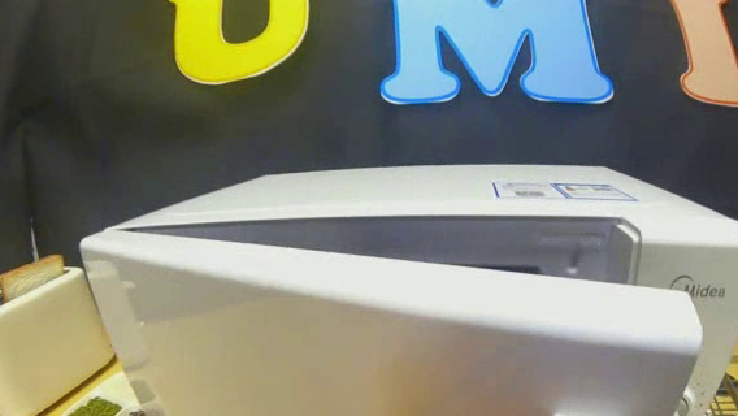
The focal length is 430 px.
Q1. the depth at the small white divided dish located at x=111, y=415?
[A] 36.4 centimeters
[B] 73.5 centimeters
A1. A

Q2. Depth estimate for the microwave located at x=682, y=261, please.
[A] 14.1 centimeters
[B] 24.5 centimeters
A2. A

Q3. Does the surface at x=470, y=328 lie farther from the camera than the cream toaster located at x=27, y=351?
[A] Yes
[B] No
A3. B

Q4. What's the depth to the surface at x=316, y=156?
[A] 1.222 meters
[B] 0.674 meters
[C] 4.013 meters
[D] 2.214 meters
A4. B

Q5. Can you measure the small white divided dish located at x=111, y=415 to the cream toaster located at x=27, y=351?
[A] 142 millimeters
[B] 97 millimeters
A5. A

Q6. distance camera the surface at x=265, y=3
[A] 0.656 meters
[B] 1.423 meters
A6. A

